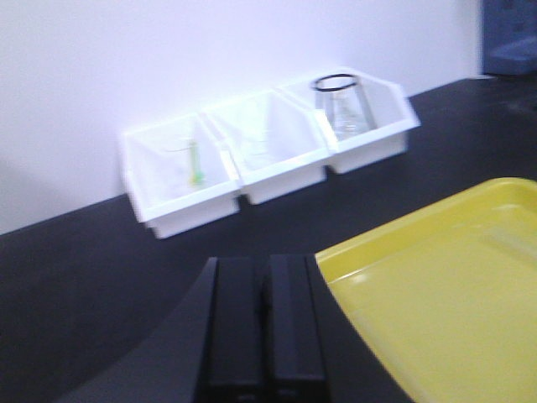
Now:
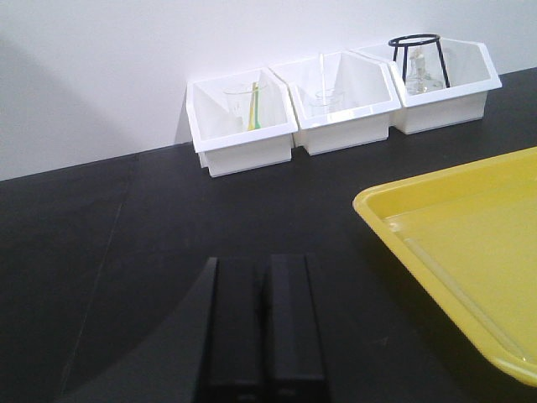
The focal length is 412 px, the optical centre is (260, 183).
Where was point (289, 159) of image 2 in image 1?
[235, 211]
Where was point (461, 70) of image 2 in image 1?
[381, 108]
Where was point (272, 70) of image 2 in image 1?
[207, 116]
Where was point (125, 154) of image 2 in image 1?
[65, 213]
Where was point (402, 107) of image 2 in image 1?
[331, 154]
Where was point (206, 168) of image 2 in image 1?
[154, 228]
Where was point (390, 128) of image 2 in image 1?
[324, 166]
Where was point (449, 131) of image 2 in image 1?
[376, 168]
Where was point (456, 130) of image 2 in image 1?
[381, 167]
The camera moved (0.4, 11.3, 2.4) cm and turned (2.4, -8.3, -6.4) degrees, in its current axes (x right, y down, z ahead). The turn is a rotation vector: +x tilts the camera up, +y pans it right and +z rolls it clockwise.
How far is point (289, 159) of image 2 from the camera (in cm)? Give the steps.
Same point in image 1: (235, 211)
Lens distortion: small
Corrected for the turn = (235, 211) rotated by (-2.4, 8.3, 6.4) degrees = (291, 229)
Disparity in y = 229 − 159 = 70 px
Pixels from centre = 229 − 183 = 46 px
Depth = (focal length × move down − pixels from centre × move ahead) / disparity = (412 × 11.3 − 46 × 2.4) / 70 = (4655.6 − 110.4) / 70 = 4545.2 / 70 = 64.9 cm
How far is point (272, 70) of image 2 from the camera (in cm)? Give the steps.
Same point in image 1: (207, 116)
Lens distortion: small
Corrected for the turn = (207, 116) rotated by (-2.4, 8.3, 6.4) degrees = (274, 132)
Disparity in y = 132 − 70 = 62 px
Pixels from centre = 132 − 183 = -51 px
Depth = (focal length × move down − pixels from centre × move ahead) / disparity = (412 × 11.3 − (-51) × 2.4) / 62 = (4655.6 − (-122.4)) / 62 = 4778 / 62 = 77.1 cm
